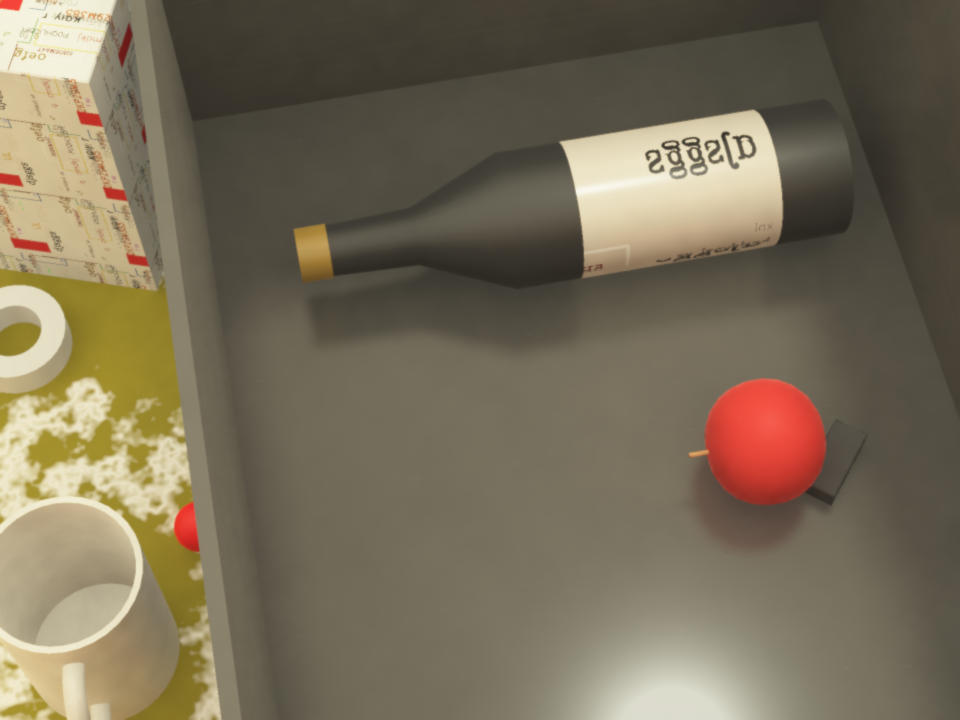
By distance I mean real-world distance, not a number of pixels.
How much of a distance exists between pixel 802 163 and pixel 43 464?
0.439 meters

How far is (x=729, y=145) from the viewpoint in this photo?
0.962 m

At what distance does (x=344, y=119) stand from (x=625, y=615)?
348 mm

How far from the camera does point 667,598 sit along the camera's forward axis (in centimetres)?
92.1

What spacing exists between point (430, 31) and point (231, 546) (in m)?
0.382

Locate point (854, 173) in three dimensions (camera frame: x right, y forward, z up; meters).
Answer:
(0.219, 1.044, 0.109)

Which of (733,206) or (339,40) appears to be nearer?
(733,206)

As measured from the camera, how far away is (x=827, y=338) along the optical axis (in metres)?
0.992

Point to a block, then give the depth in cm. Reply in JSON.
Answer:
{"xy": [837, 460], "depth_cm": 94.4}

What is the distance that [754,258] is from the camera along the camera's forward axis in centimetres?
101.7

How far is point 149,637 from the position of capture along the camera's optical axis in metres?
0.850

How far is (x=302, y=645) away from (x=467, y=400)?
16.3 cm

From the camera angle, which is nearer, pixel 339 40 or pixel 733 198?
pixel 733 198

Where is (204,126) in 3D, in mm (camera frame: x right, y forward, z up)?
(-164, 1063, 139)

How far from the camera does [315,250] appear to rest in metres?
0.961

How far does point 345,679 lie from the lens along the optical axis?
902mm

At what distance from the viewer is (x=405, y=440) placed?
3.165 ft

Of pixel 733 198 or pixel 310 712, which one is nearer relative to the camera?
pixel 310 712
